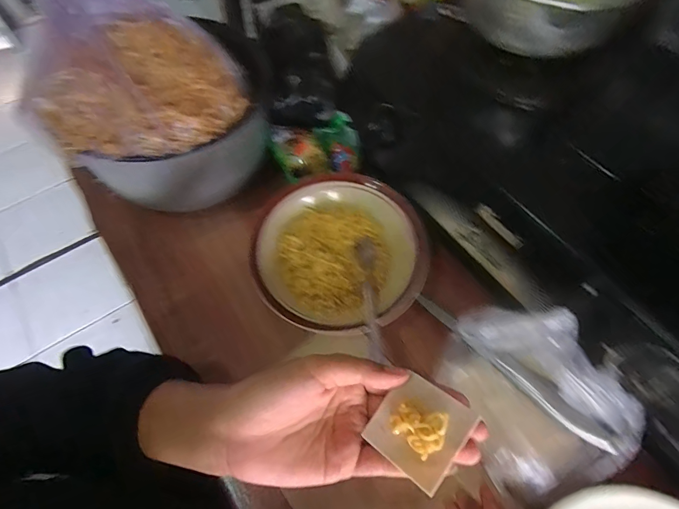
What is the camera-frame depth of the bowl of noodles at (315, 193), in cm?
40.5
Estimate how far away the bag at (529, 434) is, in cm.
32.6
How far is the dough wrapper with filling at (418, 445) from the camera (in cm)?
21.5
